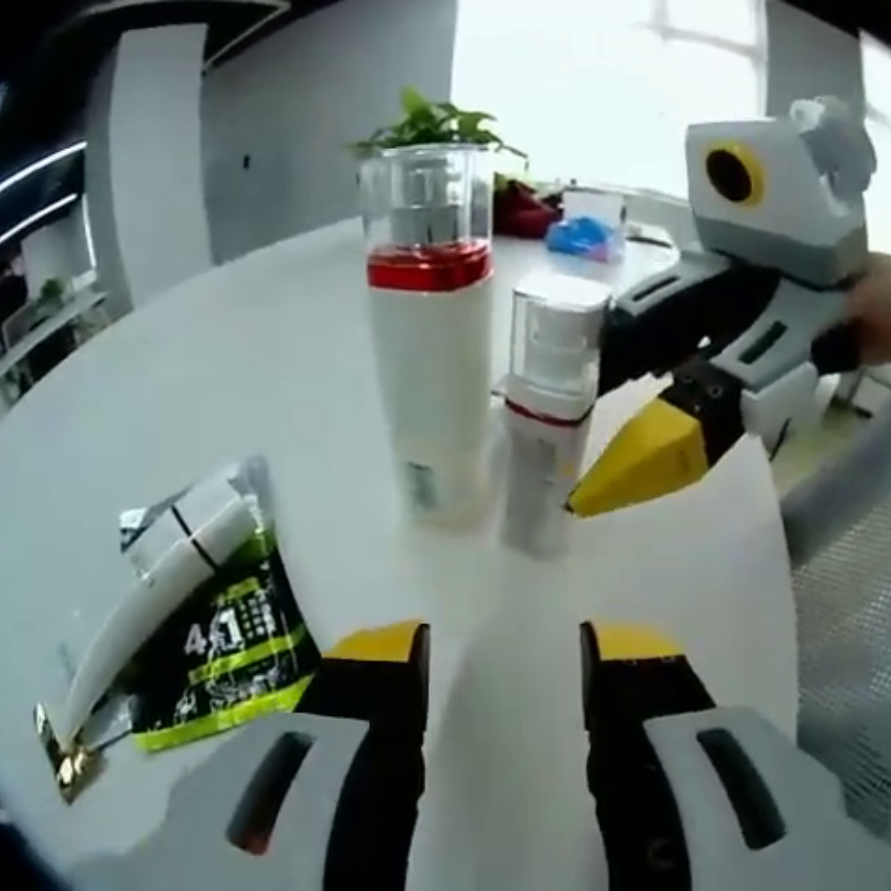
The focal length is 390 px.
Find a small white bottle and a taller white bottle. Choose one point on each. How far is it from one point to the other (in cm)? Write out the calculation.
Small white bottle: at (559, 310), depth ≈ 10.6 cm
Taller white bottle: at (424, 193), depth ≈ 10.0 cm
Offset across the image ≈ 5.6 cm
Depth offset = 10.6 − 10.0 = 0.6 cm
Distance = √(offset across the image² + depth offset²) = √(5.6² + 0.6²) = 5.6 cm
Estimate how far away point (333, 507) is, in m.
0.200
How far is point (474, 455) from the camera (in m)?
0.167
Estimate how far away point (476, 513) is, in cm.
19.2
